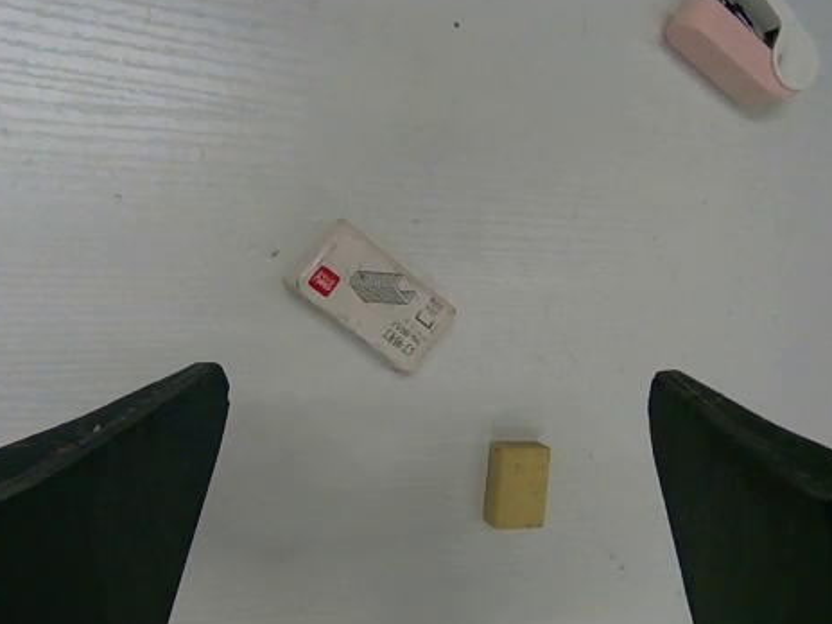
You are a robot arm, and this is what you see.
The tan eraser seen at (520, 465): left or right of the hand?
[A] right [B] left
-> A
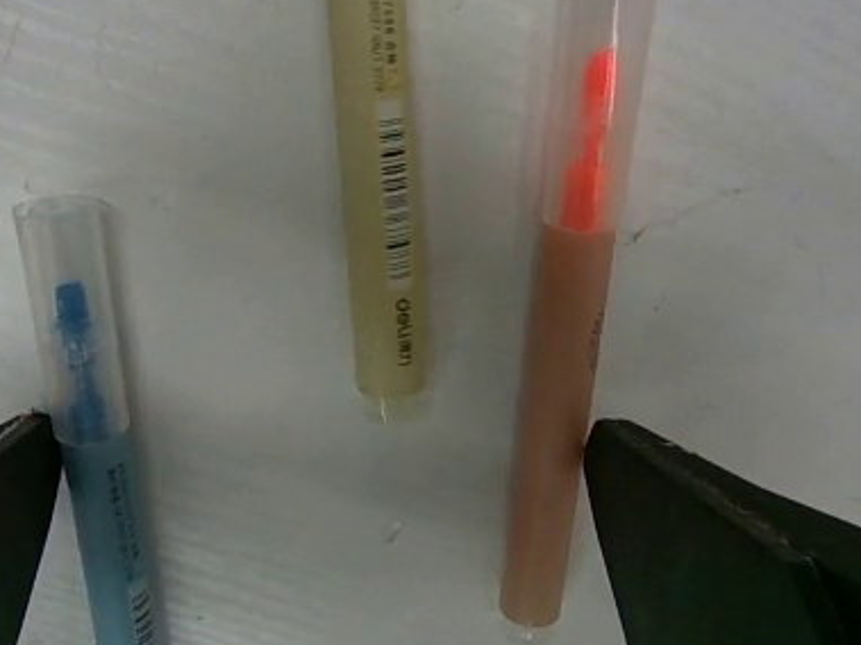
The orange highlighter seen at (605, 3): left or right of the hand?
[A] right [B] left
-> A
